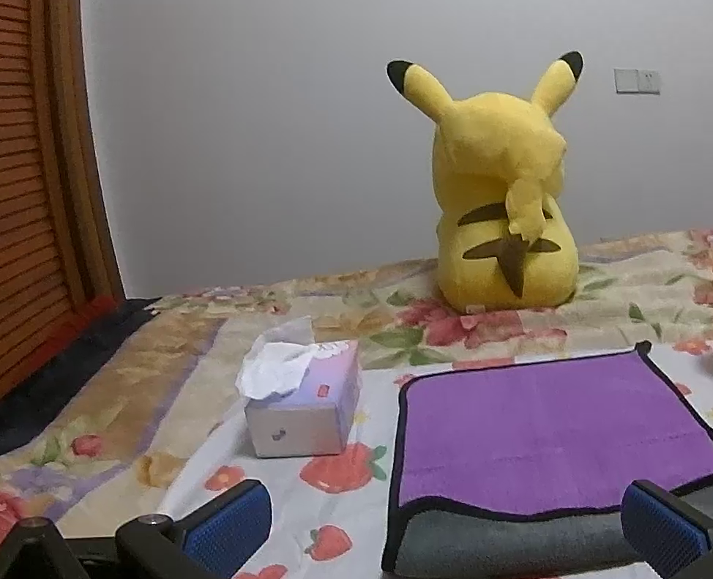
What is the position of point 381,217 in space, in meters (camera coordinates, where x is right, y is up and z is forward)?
(0.082, 0.244, 1.847)

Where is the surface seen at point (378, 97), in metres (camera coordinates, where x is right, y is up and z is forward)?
(0.054, 0.639, 1.739)

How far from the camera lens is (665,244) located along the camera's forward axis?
1.01 metres

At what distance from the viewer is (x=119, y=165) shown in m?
1.88

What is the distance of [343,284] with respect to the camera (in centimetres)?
110.6

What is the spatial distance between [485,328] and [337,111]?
1216mm

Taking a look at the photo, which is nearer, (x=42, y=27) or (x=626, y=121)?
(x=42, y=27)

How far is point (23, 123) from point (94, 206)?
1.09 m

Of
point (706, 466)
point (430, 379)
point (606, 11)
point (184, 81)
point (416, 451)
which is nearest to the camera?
point (706, 466)

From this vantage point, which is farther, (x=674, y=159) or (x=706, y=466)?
(x=674, y=159)

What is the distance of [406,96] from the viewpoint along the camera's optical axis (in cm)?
95.1

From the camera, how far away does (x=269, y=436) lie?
0.49 m

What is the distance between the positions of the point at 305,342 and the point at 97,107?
1.73m

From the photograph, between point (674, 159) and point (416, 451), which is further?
point (674, 159)

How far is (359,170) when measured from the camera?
1.81 meters

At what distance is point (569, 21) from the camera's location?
5.205 feet

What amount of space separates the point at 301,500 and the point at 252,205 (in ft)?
5.12

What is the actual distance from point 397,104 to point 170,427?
1.41 m

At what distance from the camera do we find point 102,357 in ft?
2.62

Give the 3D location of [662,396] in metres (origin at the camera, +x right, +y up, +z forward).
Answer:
(0.305, -0.103, 0.477)

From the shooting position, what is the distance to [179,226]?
193.0cm

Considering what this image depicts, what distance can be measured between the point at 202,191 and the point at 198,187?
0.02m

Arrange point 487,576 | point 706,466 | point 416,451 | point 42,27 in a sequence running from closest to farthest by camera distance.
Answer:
point 487,576
point 706,466
point 416,451
point 42,27
